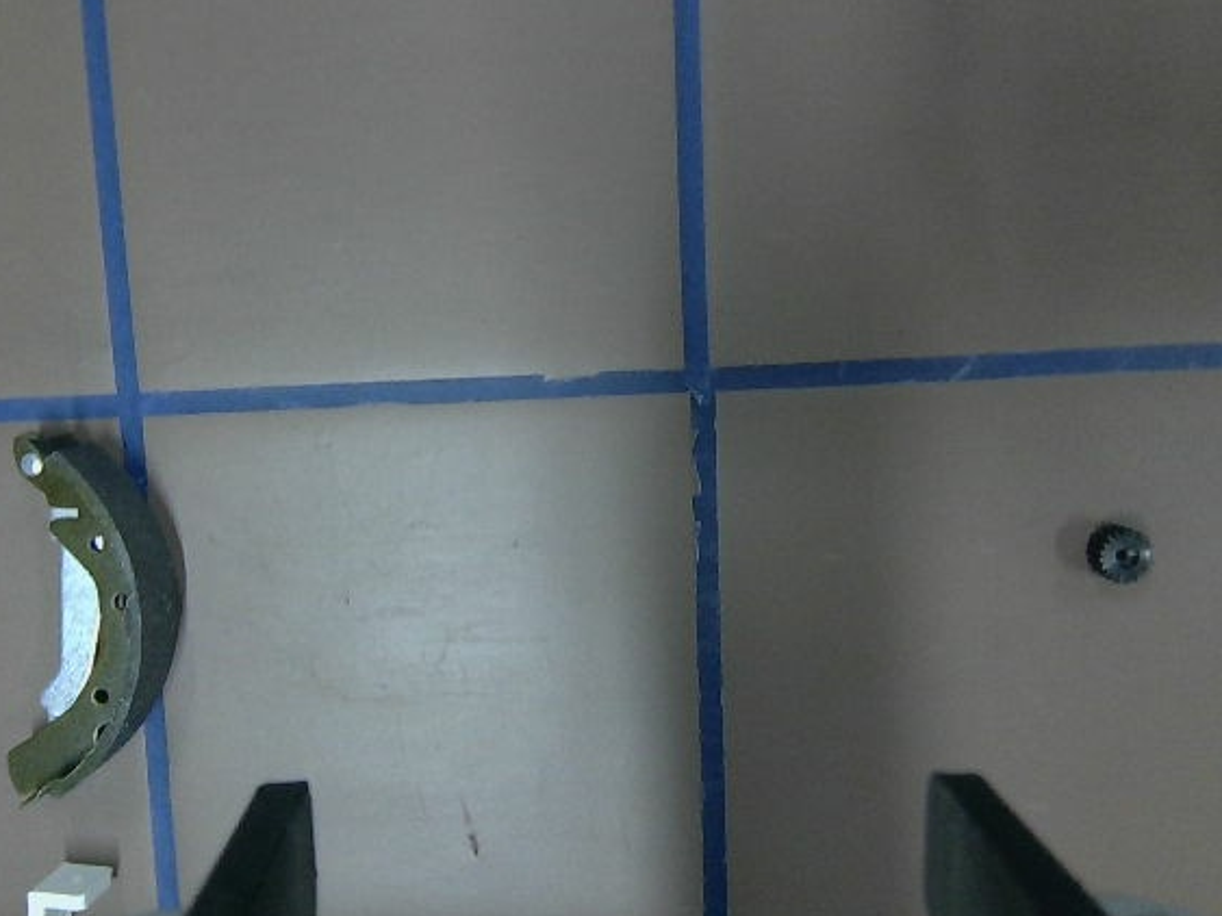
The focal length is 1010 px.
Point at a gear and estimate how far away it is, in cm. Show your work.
Location: (1121, 552)
Endpoints: (1119, 526), (1119, 582)
Apparent size = 582 − 526 = 56 px
Actual size ≈ 2.3 cm
Distance from the camera = focal length × actual size / apparent size = 1010 × 2.3 / 56 = 41.5 cm
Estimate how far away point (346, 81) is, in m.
0.41
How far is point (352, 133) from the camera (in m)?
0.41
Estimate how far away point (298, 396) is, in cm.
42.2
